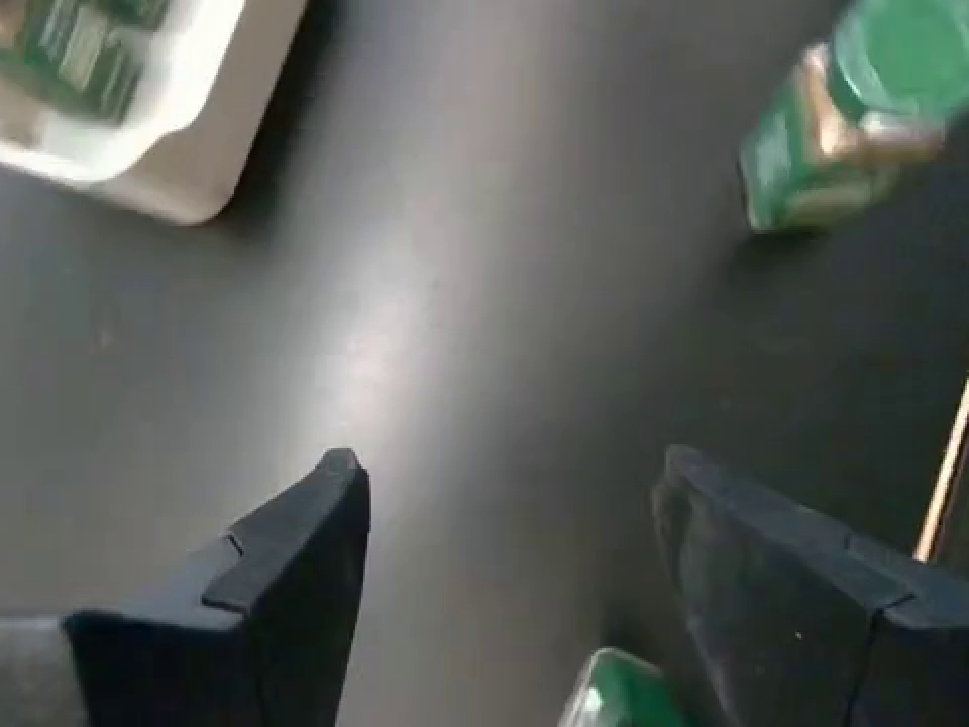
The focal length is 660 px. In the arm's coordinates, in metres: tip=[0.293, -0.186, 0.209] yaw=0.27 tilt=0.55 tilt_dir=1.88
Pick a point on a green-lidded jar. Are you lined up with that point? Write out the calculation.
Green-lidded jar: at (869, 101)
Where the gripper would land: (486, 495)
Error right in the image ≈ 0.123 m
Error up in the image ≈ 0.123 m
Image right, in the arm's axes = (cos(yaw), sin(yaw)) = (cos(0.27), sin(0.27)) = (0.964, 0.267)
Image up, in the arm's axes = (-sin(yaw), cos(yaw)) = (-0.267, 0.964)
Move = error right × image right + error up × image up = 0.123 × (0.964, 0.267) + 0.123 × (-0.267, 0.964) = (0.086, 0.151) m
New position = tip + move = (0.293, -0.186) + (0.086, 0.151) = (0.379, -0.035) m
Distance to move = √(0.086² + 0.151²) = 0.174 m
Lined up (within 0.02 m)? 0.174 ≥ 0.02, so no
